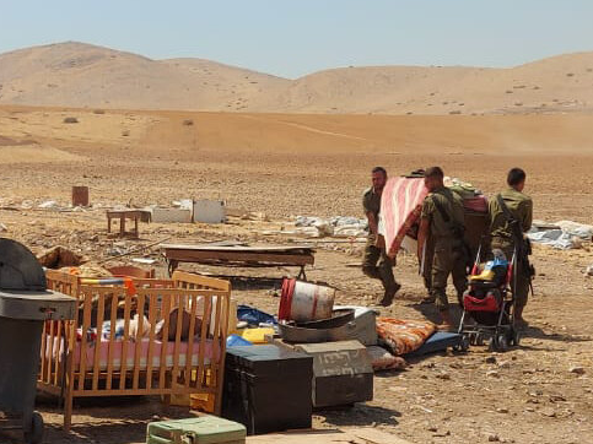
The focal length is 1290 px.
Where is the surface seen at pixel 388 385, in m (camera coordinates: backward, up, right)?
(-10.34, -1.32, 0.74)

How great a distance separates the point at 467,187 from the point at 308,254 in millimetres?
2656

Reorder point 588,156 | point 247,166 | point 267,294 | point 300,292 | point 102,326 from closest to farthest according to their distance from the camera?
point 102,326 → point 300,292 → point 267,294 → point 247,166 → point 588,156

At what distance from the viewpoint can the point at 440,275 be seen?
12.8 m

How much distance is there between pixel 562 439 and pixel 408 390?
1615 mm

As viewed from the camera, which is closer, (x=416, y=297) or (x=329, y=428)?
(x=329, y=428)

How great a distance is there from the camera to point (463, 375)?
10916 mm

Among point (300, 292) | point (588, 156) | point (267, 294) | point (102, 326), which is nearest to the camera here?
point (102, 326)

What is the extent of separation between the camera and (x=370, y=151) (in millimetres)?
61155

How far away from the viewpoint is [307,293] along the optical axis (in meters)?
10.5

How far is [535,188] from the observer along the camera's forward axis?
3960 cm

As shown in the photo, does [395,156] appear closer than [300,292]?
No

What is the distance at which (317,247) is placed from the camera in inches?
828

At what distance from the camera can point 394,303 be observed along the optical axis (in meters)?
14.8

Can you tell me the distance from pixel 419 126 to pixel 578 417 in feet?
222

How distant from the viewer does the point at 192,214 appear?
24.7m

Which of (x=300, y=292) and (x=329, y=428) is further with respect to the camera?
(x=300, y=292)

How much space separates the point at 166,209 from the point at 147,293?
16.5 metres

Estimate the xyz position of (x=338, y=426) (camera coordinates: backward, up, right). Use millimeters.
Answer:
(-8915, -1415, 289)

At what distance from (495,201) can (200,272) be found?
209 inches

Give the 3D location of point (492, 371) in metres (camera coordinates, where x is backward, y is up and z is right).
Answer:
(-11.12, -1.29, 1.70)

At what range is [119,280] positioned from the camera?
30.8 feet

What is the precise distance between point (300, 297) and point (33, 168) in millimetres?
33128
